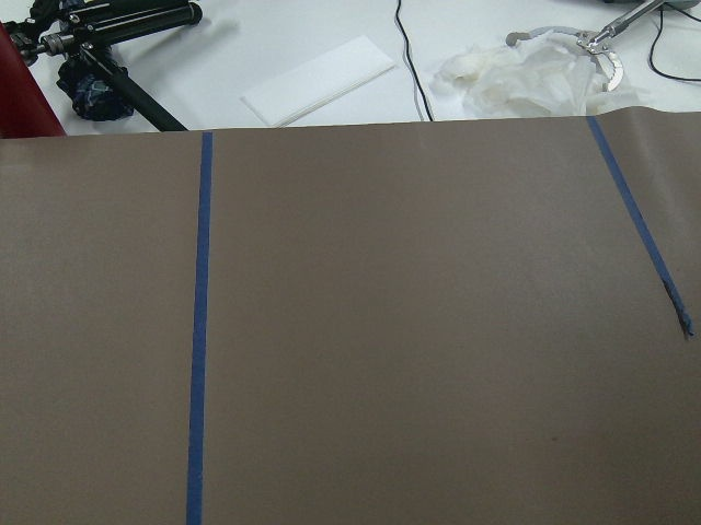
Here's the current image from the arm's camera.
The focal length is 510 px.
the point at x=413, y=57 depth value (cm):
72.4
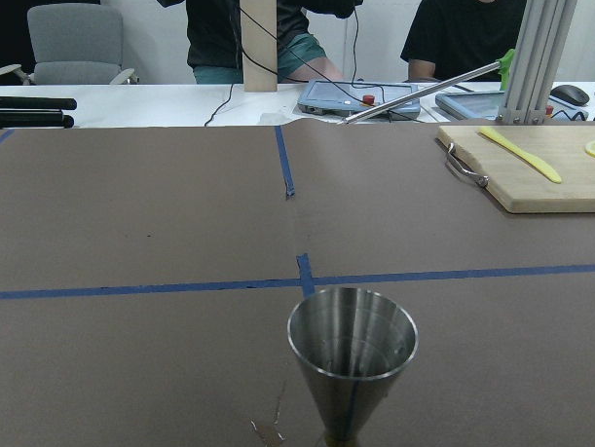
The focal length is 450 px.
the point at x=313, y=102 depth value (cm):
110.3
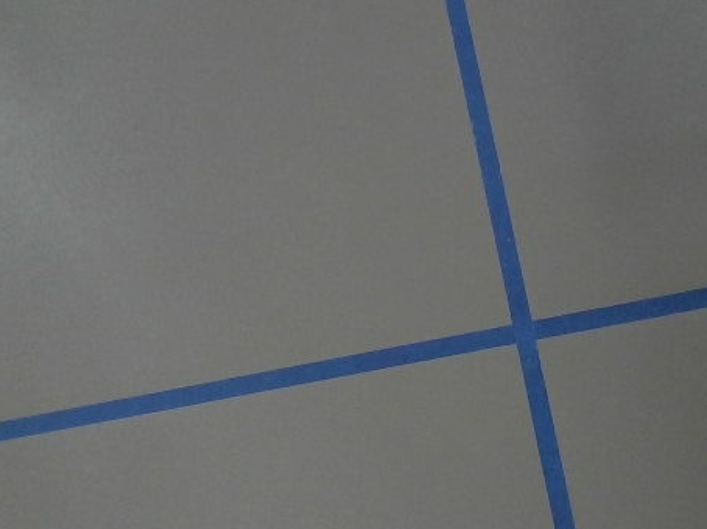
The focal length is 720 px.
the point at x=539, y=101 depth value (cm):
37.6
